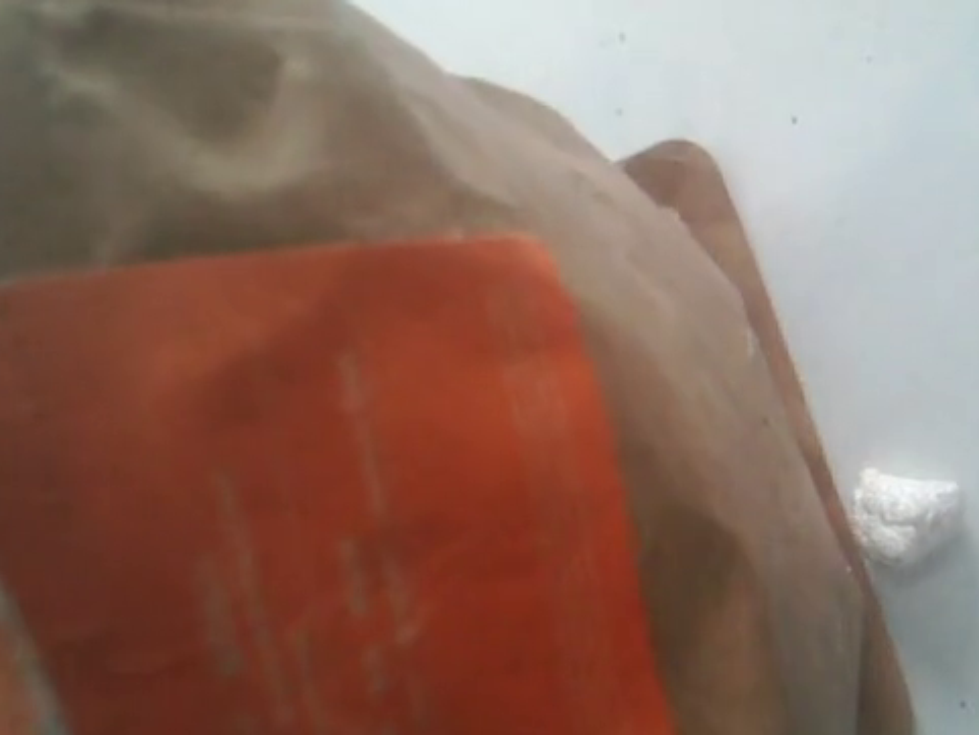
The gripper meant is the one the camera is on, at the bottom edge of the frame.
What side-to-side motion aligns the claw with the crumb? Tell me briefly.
Estimate: 51 mm to the right.
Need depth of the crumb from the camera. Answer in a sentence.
That's 179 mm.
